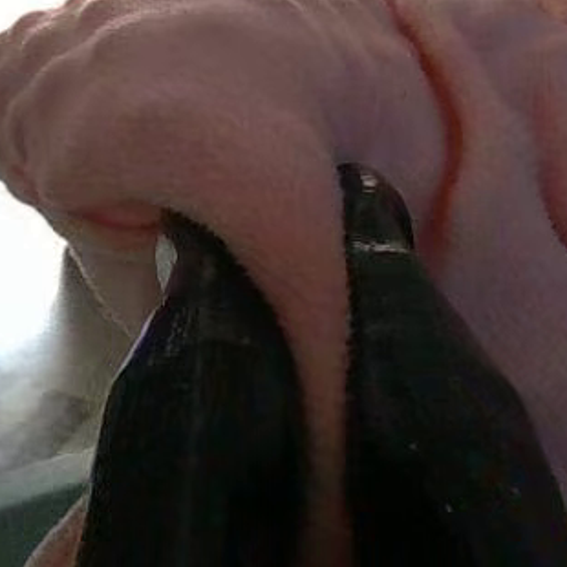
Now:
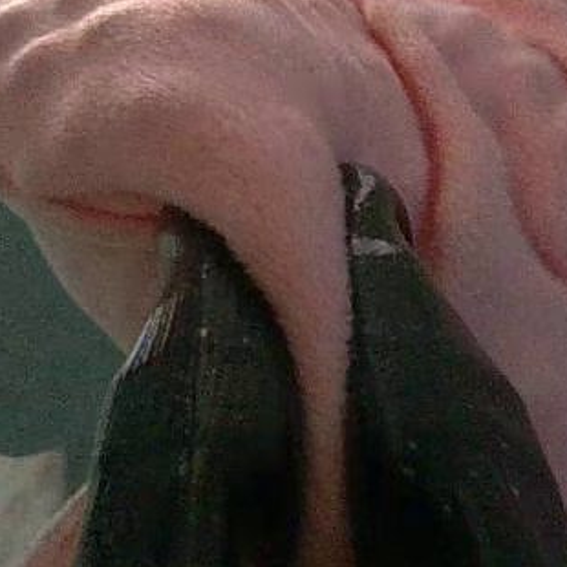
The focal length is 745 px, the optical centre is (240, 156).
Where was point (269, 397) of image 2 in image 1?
on the gripper
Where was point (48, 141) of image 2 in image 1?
moved
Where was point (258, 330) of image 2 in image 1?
on the gripper
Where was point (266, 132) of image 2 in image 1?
moved
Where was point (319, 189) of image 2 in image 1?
moved
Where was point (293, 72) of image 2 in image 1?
moved
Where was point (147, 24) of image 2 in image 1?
moved
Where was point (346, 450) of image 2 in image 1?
on the gripper
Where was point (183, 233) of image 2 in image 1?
on the gripper
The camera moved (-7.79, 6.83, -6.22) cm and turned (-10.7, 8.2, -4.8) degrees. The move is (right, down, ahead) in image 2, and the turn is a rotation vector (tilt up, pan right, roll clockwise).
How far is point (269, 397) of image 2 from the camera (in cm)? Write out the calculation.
In image 1: it moves with the camera, so can't triangulate
Depth: about 6.0 cm
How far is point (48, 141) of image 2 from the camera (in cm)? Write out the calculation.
In image 1: it moved, so can't triangulate
Depth: about 9.5 cm
